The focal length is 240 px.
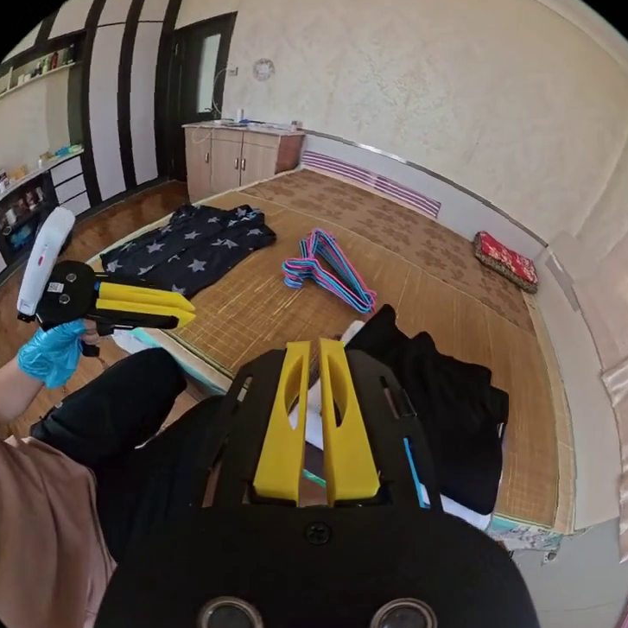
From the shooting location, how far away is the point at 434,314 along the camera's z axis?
0.78m

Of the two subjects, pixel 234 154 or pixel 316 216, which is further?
pixel 234 154

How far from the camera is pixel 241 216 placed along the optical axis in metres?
0.97

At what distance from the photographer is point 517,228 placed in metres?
1.26

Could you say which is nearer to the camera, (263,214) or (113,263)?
(113,263)

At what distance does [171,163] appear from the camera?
2.35m

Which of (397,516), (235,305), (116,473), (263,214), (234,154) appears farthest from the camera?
(234,154)

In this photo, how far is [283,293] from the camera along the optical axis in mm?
689

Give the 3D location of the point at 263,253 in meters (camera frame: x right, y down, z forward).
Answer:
(-0.170, -0.208, 0.810)

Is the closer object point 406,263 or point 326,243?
point 326,243

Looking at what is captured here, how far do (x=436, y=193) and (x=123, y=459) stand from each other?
6.422ft

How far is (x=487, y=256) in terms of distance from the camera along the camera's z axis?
1.22 metres

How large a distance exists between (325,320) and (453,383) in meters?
0.41

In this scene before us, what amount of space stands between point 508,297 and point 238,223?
4.436 ft

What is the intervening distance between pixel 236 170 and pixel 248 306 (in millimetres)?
1560

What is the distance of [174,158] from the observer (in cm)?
231.9

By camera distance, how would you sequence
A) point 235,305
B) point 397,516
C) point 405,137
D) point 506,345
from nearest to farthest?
1. point 397,516
2. point 235,305
3. point 506,345
4. point 405,137

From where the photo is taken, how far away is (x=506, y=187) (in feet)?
3.85

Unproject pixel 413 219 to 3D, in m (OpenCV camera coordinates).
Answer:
(0.621, -0.610, 1.419)

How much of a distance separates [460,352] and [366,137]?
1543 mm

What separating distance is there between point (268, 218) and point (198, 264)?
0.43m

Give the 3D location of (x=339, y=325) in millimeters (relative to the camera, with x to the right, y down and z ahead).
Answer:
(67, 29, 647)

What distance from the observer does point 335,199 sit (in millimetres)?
1356
